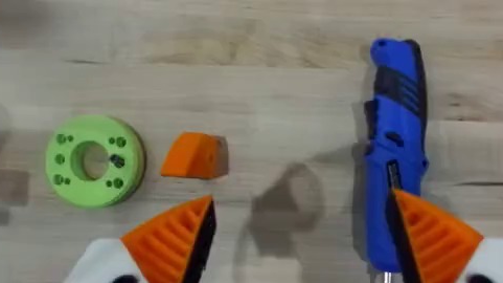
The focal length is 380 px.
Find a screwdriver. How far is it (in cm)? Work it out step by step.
Location: (393, 147)
Edge pixels: (365, 167), (428, 167)
Apparent size = 428 - 365 = 63 px
Physical size ~ 5.6 cm
Depth = focal length * physical size / apparent size = 380 * 5.6 / 63 = 33.8 cm
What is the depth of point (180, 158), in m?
0.296
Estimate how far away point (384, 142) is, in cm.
33.0
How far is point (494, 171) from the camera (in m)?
0.363
